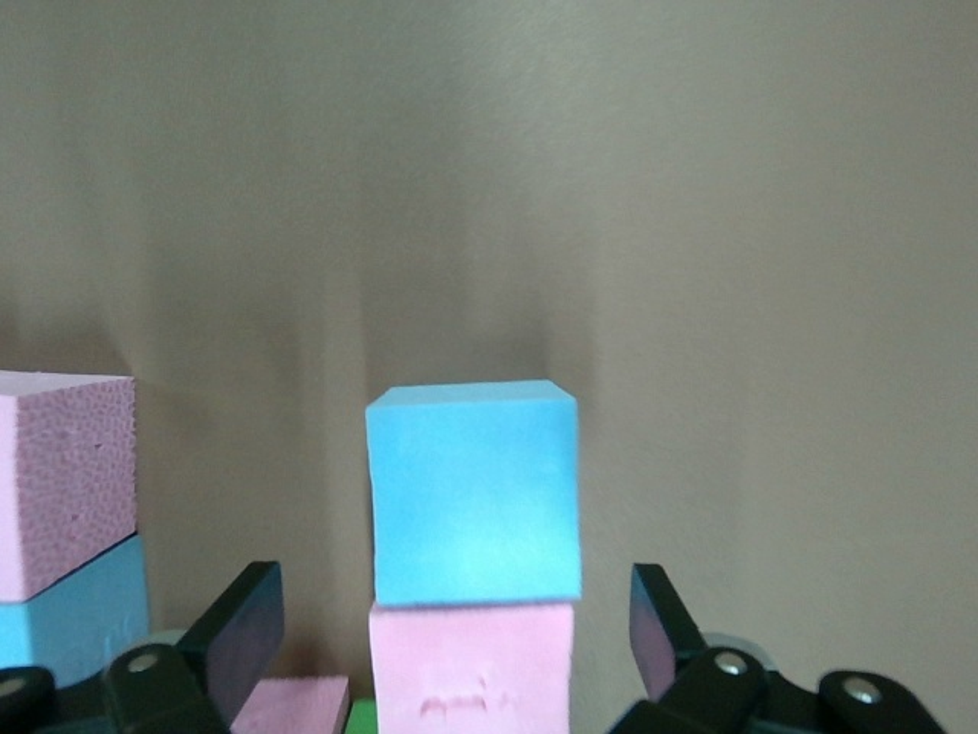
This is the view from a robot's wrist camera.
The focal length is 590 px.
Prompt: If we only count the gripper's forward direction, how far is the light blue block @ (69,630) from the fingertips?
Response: Approx. 18 mm.

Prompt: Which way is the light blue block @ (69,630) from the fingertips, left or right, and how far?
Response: 123 mm left.

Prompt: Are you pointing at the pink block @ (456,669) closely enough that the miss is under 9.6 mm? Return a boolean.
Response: False

